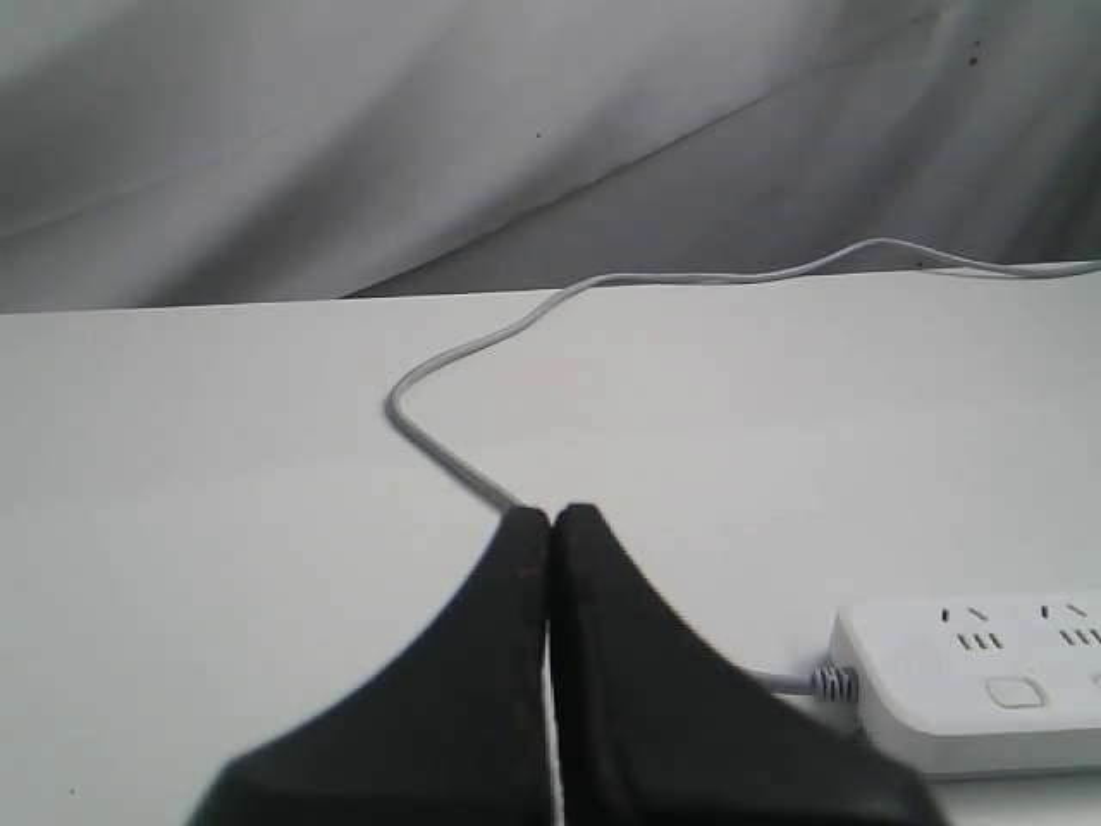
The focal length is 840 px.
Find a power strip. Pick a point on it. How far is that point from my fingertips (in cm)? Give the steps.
Where the fingertips would meet: pixel (559, 600), depth: about 12.0 cm
Power strip: pixel (974, 682), depth: about 30.2 cm
Ahead = object depth - fingertip depth = 30.2 - 12.0 = 18.2 cm
Right of the fingertips: about 14.9 cm
Down from the fingertips: about 7.7 cm
Distance = sqrt(ahead^2 + right^2 + down^2) = sqrt(18.2^2 + 14.9^2 + 7.7^2) = 24.7 cm
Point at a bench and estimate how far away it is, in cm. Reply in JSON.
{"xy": [209, 518], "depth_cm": 44.0}
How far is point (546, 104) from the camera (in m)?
0.881
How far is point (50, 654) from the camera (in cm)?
36.2
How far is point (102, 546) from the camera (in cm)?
42.2
